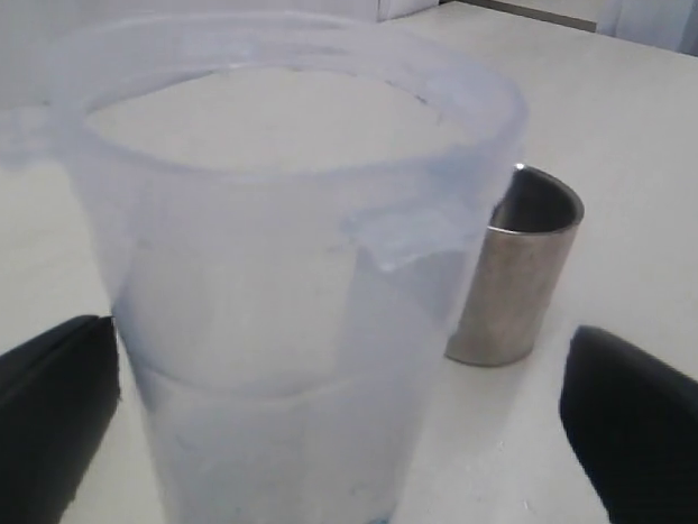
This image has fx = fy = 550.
> which is deeper point (149, 18) or point (419, 51)
I think point (419, 51).
> which is deeper point (561, 331) or point (616, 30)
I think point (616, 30).
> which is deeper point (49, 175) or point (420, 16)
I think point (420, 16).
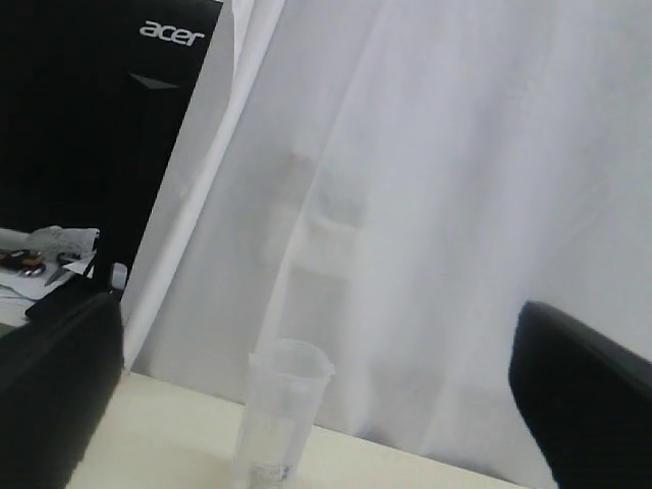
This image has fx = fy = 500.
> which is deeper point (608, 71) or the translucent plastic container at pixel (282, 418)
I think point (608, 71).
> which is deeper the white curtain at pixel (439, 204) or point (170, 57)
I think point (170, 57).
> which is deeper point (130, 256) or point (503, 146)
I think point (130, 256).
